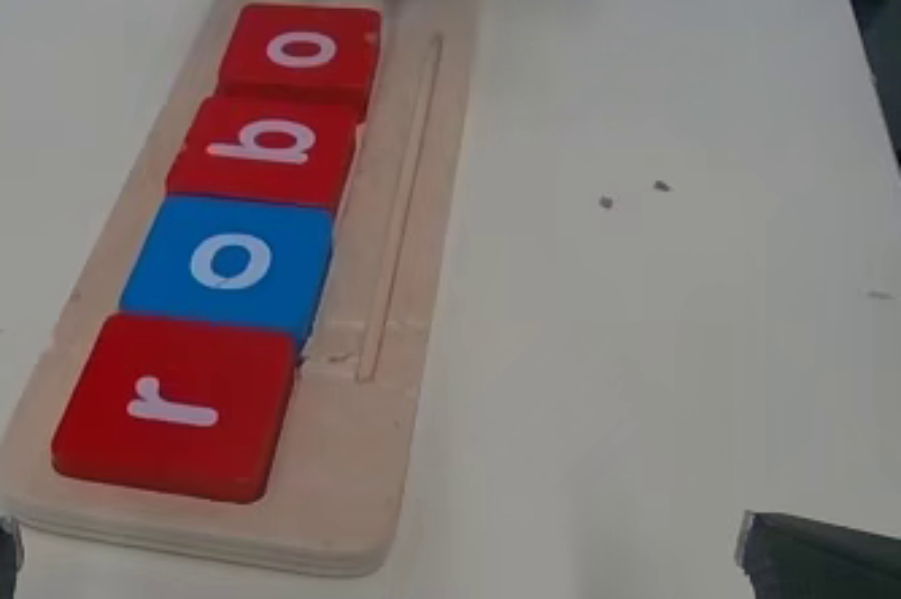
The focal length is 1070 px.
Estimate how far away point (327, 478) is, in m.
0.169
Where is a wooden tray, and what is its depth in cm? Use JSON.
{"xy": [325, 519], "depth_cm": 16.4}
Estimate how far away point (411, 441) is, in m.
0.176
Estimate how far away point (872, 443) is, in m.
0.177
